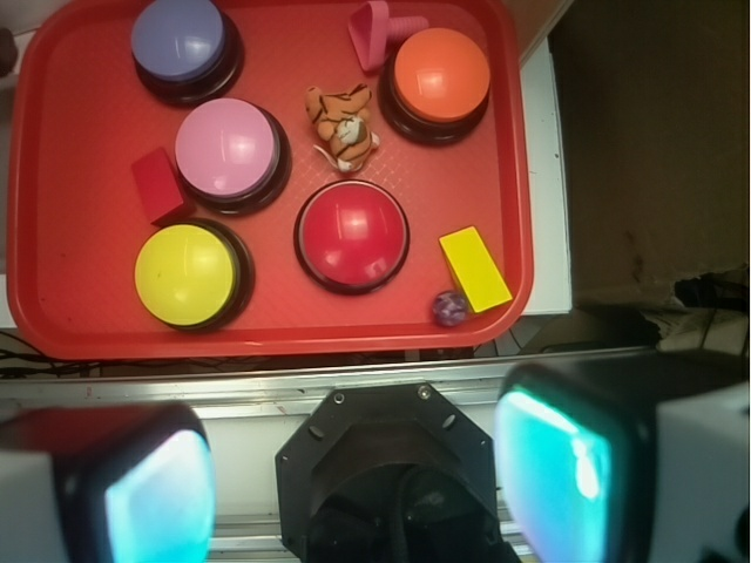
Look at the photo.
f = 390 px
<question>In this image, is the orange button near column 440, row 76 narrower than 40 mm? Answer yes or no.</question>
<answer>no</answer>
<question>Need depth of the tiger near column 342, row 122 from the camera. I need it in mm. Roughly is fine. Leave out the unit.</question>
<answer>275</answer>
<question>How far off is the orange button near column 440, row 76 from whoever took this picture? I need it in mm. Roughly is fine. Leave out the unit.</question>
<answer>273</answer>
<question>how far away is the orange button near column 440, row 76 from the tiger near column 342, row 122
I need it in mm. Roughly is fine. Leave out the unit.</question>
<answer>79</answer>
